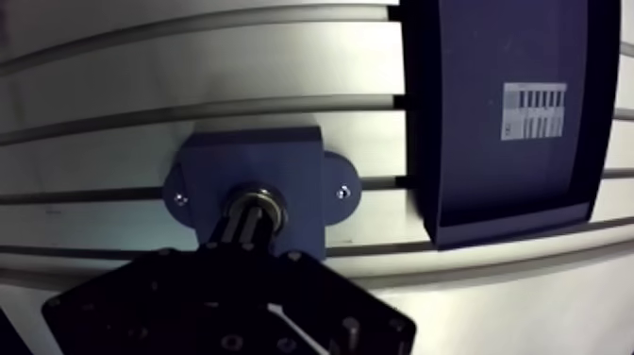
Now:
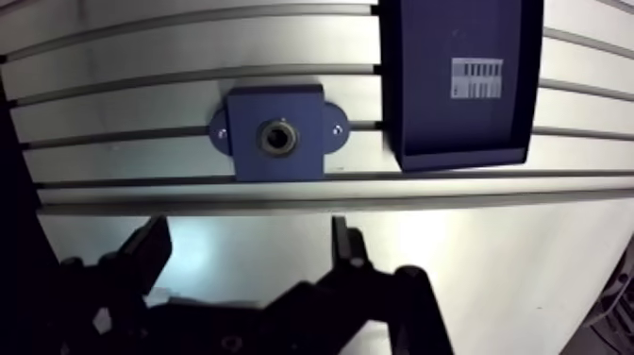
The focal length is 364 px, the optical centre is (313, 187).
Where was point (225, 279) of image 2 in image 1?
out of view
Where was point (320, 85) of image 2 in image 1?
[317, 128]
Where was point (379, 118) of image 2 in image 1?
[403, 172]
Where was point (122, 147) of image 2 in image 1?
[63, 210]
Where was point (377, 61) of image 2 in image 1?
[400, 90]
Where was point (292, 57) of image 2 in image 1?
[277, 87]
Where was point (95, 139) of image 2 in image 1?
[34, 198]
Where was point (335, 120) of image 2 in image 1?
[340, 178]
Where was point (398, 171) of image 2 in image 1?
[428, 241]
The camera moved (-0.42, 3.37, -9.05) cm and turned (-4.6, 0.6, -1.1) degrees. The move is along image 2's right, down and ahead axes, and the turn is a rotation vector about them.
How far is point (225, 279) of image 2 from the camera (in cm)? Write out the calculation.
In image 1: out of view, so can't triangulate
Estimated depth ≈ 38.1 cm
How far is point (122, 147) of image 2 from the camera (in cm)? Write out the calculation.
In image 1: (63, 210)
Lens distortion: too large to triangulate
Estimated depth ≈ 30.9 cm
